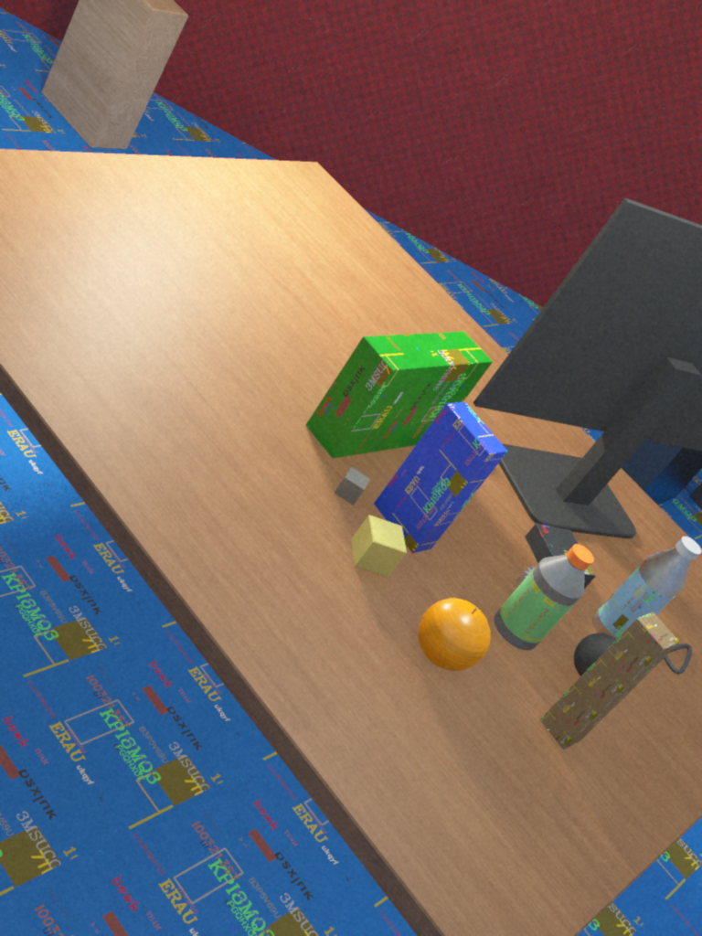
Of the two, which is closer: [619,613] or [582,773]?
[582,773]

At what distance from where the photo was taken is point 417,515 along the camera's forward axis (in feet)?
5.156

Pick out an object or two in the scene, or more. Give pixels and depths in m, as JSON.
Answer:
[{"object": "box", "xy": [395, 390], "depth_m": 1.609}, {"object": "monitor", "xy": [608, 367], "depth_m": 1.704}]

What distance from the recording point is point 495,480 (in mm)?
1824

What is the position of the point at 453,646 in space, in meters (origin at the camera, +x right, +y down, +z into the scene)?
(0.116, 0.201, 1.399)

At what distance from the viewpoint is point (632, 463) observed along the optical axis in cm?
350.5

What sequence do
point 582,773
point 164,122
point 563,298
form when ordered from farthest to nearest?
1. point 164,122
2. point 563,298
3. point 582,773

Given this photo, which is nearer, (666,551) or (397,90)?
(666,551)

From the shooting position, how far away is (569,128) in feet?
13.419

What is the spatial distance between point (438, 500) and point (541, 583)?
163 millimetres

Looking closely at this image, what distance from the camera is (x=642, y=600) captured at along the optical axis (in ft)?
5.308

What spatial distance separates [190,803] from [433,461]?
2.925 ft

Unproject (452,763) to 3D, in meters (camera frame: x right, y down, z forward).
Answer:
(0.109, 0.319, 1.339)

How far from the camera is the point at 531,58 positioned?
13.023 feet

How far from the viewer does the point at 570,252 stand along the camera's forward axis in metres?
4.344

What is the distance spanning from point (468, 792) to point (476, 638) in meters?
0.175

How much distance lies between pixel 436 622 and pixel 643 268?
53.9cm

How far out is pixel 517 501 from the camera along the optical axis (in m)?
1.812
